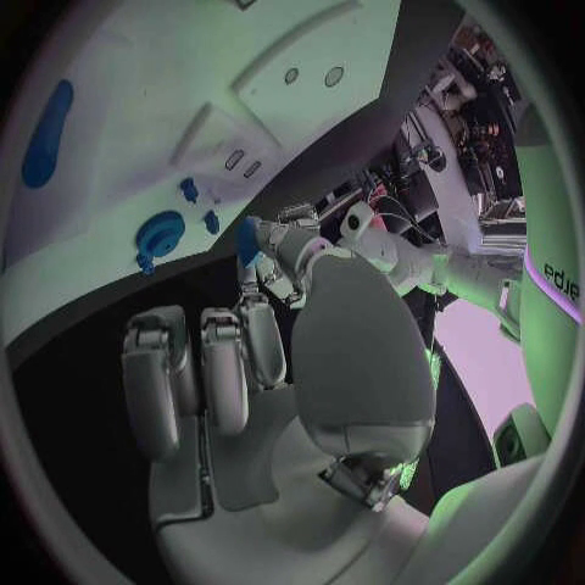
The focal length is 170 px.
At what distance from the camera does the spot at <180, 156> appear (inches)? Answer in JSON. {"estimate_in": 3.8}
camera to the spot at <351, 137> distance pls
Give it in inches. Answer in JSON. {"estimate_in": 9.7}
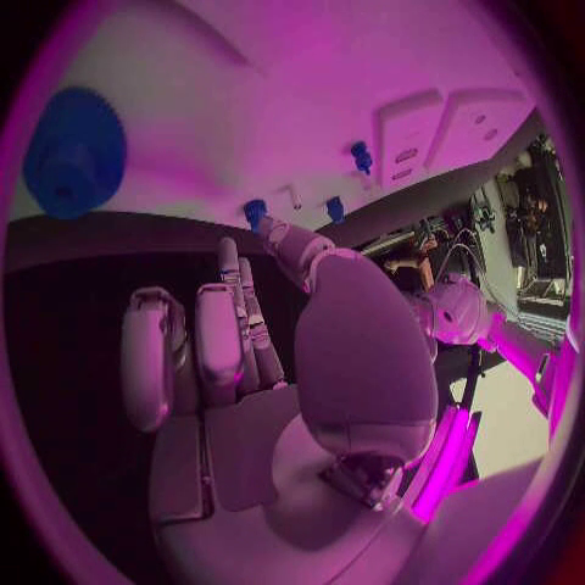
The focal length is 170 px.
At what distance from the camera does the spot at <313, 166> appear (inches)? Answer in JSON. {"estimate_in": 4.9}
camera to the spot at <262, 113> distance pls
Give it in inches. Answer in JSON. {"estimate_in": 2.6}
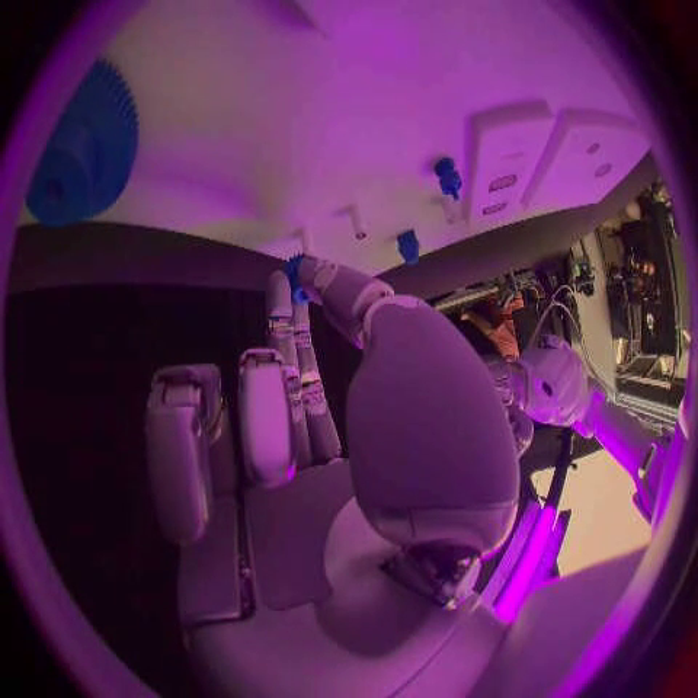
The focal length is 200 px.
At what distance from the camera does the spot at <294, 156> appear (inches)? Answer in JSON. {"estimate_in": 3.0}
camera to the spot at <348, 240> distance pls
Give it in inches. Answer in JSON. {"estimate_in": 6.7}
